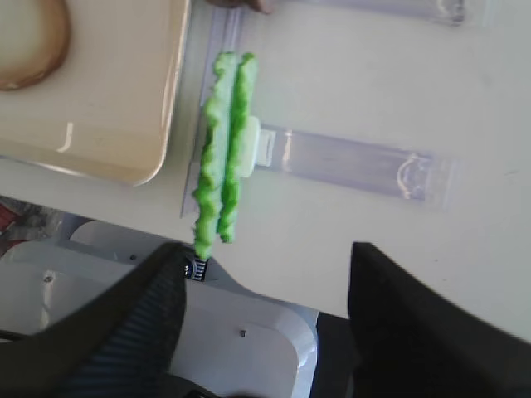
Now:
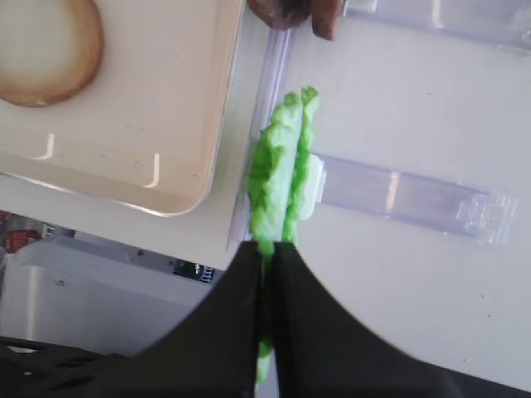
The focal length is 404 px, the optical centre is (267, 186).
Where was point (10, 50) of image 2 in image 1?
out of view
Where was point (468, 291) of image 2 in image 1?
[417, 255]
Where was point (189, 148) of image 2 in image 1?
[148, 123]
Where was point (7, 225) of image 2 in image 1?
[9, 235]
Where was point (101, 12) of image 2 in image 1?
[66, 0]
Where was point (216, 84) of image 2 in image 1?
[171, 62]
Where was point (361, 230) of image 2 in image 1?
[312, 198]
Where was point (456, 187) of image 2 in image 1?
[400, 153]
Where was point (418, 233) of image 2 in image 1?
[366, 199]
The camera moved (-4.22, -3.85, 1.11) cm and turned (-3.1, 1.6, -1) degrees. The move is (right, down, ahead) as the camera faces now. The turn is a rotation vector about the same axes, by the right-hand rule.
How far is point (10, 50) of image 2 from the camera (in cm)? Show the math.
Match in image 1: out of view, so can't triangulate
Estimated depth ≈ 28.6 cm
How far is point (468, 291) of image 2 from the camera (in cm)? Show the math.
Match in image 1: (417, 255)
Lens distortion: small
With the camera's turn undone = (417, 255) rotated by (3.1, -1.6, 1) degrees = (402, 235)
Shift in x = 402 − 468 = -66 px
Pixels from centre = 402 − 267 = 135 px
Depth = (focal length × move right − pixels from centre × move ahead) ÷ shift = (404 × (-4.22) − 135 × 1.11) ÷ (-66) = (-1704.88 − 149.85) ÷ (-66) = -1854.73 ÷ (-66) = 28.1 cm
